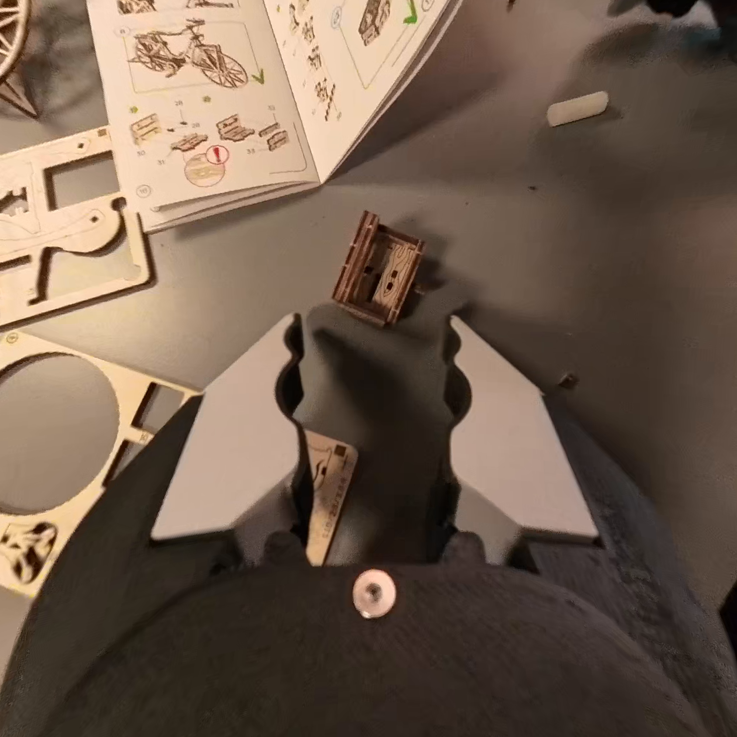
<question>Which of the grey table at (594, 253) and the point at (656, 682) is the camera farther from?</question>
<answer>Of the grey table at (594, 253) and the point at (656, 682), the one sitting further away is the grey table at (594, 253).</answer>
<question>What's the camera depth reading for the point at (649, 437)?</question>
<answer>The camera sees the point at (649, 437) at a depth of 5.7 inches.</answer>
<question>Given 4 inches, is the small wooden crate at (378, 275) nearer the camera than that? Reply YES or NO.</question>
<answer>NO</answer>
<question>Which of these two is further from the camera: the point at (530, 436), the point at (113, 127)?</question>
<answer>Between the point at (530, 436) and the point at (113, 127), the one lying at greater depth is the point at (113, 127).</answer>
<question>In this picture, how far from the camera is the point at (532, 61)?</question>
<answer>From the viewpoint of this photo, the point at (532, 61) is 7.0 inches away.</answer>
